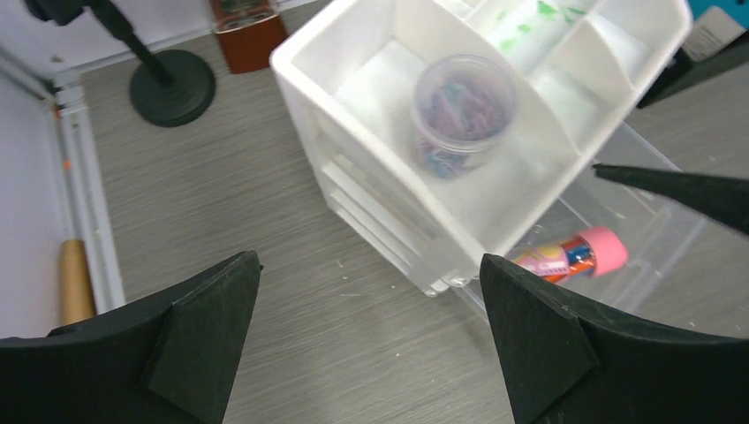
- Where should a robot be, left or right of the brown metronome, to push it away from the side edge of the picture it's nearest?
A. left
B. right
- A
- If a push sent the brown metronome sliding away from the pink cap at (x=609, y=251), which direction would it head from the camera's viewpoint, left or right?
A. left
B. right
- A
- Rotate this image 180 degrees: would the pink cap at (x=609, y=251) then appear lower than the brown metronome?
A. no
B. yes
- A
